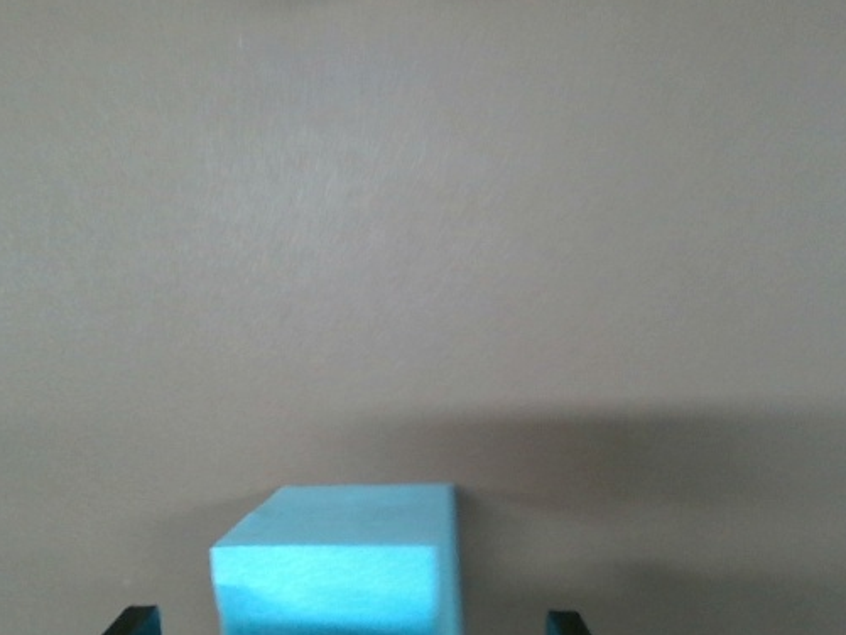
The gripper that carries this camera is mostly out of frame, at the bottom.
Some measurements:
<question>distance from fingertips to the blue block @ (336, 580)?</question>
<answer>1.3 cm away.</answer>
